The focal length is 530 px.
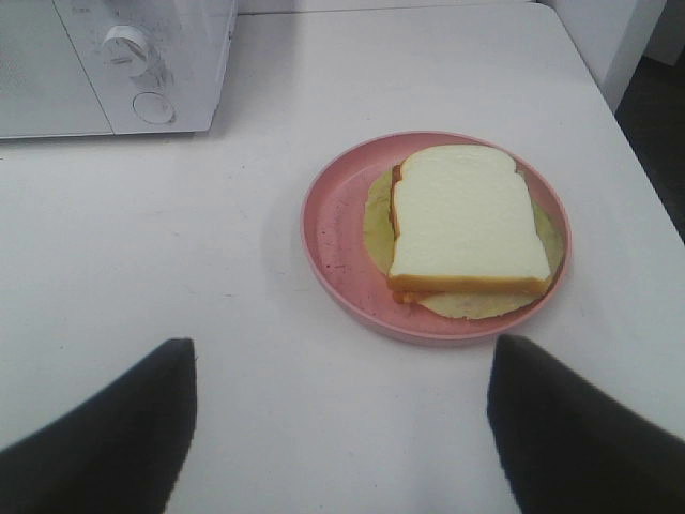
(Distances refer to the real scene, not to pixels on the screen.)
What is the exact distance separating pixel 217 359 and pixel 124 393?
300 mm

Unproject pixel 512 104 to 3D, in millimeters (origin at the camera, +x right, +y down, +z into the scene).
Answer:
(176, -137, 557)

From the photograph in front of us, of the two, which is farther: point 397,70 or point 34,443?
point 397,70

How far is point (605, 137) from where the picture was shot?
0.519m

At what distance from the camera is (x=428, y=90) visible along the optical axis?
1.891ft

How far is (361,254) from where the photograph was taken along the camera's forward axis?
429 millimetres

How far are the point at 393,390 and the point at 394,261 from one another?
8.6 centimetres

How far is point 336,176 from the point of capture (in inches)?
18.25

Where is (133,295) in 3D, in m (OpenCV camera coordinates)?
(-0.162, 0.045, 0.418)

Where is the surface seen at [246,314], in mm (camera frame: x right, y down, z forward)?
(-72, 58, 402)

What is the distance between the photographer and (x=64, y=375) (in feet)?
1.233

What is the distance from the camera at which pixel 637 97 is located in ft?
5.346

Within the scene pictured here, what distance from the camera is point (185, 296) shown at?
41.5 centimetres

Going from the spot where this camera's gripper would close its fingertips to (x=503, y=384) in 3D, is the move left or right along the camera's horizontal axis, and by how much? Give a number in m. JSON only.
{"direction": "right", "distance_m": 0.033}

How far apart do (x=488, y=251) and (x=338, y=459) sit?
0.560 feet

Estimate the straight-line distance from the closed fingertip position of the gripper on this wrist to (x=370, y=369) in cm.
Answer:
25.7

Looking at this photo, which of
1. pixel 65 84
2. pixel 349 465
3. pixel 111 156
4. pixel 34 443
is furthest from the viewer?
pixel 111 156

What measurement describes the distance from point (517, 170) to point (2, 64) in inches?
17.25

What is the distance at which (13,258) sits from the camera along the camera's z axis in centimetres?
44.5

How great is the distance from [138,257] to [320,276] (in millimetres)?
160

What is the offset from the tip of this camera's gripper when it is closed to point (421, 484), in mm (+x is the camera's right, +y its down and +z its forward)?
(47, 117, 202)

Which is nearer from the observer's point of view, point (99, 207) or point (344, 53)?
point (99, 207)

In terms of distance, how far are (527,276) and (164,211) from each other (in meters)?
0.307

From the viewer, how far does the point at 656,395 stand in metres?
0.352

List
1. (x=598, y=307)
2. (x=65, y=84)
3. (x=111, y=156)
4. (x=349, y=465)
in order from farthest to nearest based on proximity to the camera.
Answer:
(x=111, y=156), (x=65, y=84), (x=598, y=307), (x=349, y=465)

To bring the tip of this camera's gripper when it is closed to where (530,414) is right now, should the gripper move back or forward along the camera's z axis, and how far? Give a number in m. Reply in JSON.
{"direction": "back", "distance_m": 0.021}

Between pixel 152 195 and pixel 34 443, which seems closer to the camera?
pixel 34 443
